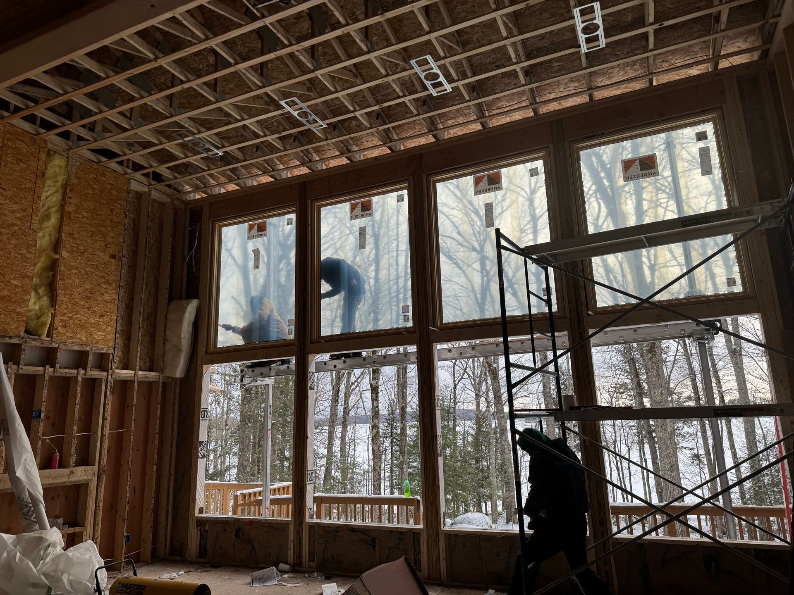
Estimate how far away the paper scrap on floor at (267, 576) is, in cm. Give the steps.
Opposite edges: (250, 578), (281, 575)
Physical span ~ 30.0 cm
Apparent span = sqrt((281 - 250)**2 + (578 - 575)**2) = 31 px
Focal length ~ 540 px
Distance = focal length * physical span / apparent span = 540 * 30.0 / 31 = 522.6 cm
